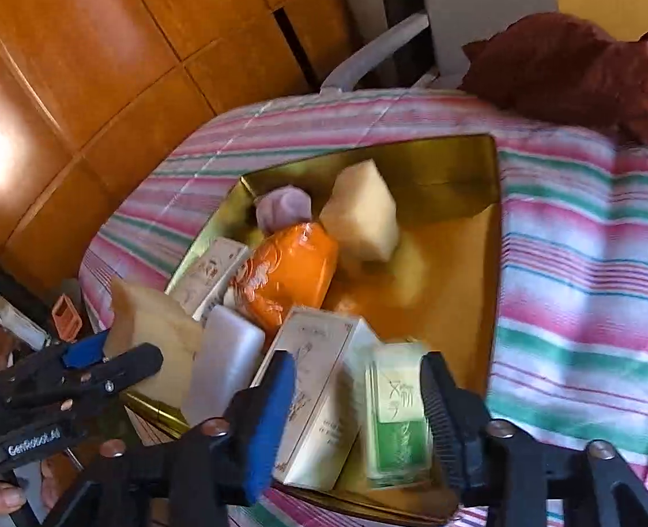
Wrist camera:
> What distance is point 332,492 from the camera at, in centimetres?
17.7 centimetres
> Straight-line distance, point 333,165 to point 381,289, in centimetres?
14.1 centimetres
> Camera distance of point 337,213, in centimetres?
24.9 centimetres
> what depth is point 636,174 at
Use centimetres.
21.9 centimetres
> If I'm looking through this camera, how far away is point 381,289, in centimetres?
27.1 centimetres
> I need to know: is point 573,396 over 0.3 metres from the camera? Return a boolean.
False
